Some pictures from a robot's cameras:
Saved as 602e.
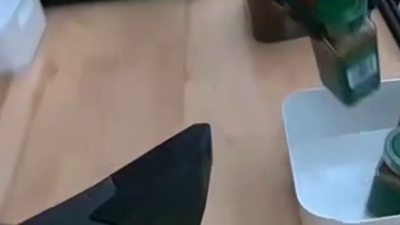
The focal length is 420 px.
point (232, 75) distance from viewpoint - 0.56 m.
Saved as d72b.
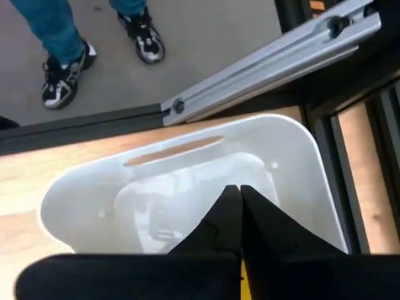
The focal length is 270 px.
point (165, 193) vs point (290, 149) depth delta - 0.05 m.
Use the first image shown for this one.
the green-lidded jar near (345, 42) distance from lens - 0.29 m.
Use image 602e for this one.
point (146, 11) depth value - 0.68 m.
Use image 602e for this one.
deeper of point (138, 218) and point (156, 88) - Point (156, 88).
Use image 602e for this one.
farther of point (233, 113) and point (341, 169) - Point (233, 113).
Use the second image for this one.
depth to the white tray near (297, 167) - 0.15 m.
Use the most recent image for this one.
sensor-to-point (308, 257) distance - 0.05 m.
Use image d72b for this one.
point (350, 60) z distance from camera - 0.14 m.
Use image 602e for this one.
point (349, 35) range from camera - 0.29 m.
